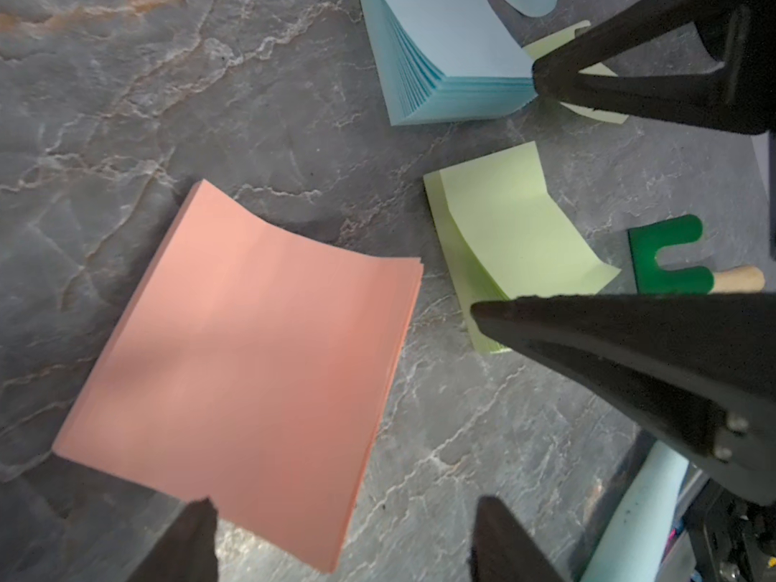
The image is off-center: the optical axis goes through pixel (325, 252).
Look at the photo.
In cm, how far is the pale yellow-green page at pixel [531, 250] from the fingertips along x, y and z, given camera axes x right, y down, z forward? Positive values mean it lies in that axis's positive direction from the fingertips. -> 8.6, -5.1, 11.5
